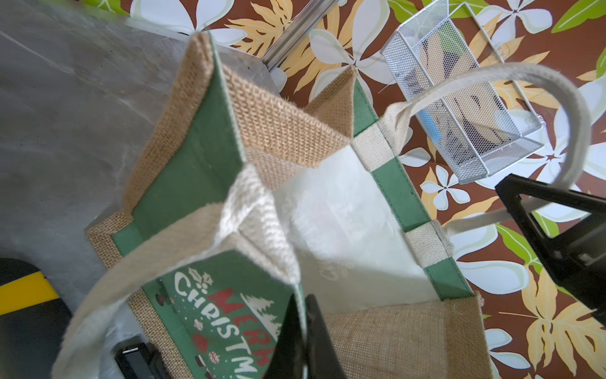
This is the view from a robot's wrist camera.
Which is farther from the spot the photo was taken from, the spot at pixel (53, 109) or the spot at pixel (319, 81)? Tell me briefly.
The spot at pixel (319, 81) is farther.

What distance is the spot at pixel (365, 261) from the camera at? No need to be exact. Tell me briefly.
Close to 23 cm.

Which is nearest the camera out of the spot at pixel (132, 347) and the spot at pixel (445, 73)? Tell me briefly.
The spot at pixel (132, 347) is in front.

